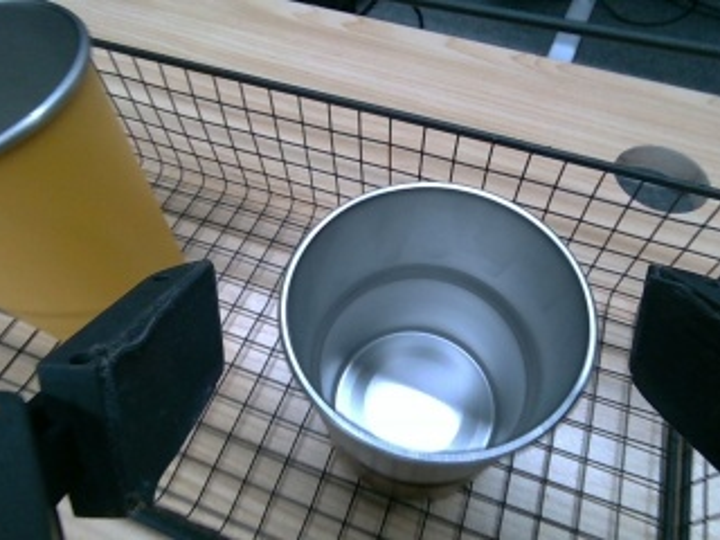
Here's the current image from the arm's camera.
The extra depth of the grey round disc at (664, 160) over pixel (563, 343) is 12.8 cm.
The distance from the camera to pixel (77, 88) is 12.9 cm.
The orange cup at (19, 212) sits 13.2 cm from the camera.
